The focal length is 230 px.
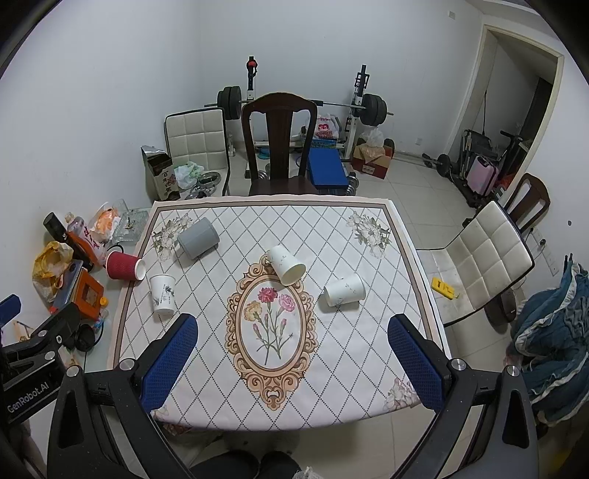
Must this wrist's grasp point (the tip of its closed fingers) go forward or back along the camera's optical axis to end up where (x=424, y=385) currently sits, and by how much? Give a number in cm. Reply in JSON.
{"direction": "back", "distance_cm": 6.1}

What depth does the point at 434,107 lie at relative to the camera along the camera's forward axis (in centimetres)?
193.9

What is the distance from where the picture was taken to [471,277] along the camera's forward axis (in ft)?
2.94

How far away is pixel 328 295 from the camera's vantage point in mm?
524

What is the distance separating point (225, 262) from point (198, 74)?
2.00 meters

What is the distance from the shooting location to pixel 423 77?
1.64 meters

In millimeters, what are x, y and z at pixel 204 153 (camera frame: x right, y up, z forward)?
(-580, 638, 1317)

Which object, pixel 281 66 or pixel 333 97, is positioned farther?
pixel 333 97

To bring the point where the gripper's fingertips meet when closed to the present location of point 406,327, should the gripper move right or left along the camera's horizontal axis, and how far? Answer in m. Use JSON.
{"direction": "right", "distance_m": 0.053}

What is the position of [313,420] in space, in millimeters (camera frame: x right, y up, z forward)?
(45, -367, 388)

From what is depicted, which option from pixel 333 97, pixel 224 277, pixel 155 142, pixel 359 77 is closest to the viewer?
pixel 224 277

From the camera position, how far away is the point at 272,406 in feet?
1.33

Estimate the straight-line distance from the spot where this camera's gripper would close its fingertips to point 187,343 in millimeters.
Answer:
63

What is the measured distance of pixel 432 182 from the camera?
229.0cm

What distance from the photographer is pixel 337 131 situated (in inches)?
78.69

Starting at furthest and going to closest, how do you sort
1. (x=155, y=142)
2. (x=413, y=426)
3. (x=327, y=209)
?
(x=155, y=142) > (x=413, y=426) > (x=327, y=209)

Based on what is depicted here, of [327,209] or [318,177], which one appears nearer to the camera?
[327,209]

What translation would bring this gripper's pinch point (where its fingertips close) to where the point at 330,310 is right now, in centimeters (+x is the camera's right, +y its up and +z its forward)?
(9.4, -11.4, 42.4)

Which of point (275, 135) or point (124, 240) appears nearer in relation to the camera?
point (124, 240)

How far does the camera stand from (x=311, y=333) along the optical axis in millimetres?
514

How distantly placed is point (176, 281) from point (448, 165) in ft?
10.36

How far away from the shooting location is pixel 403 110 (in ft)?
6.66

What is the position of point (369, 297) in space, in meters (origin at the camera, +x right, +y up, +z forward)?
(0.206, -0.128, 0.576)

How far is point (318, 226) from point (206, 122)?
3.472ft

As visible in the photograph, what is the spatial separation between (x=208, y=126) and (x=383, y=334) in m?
1.42

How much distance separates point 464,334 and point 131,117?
7.715 feet

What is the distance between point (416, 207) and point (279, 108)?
62.77 inches
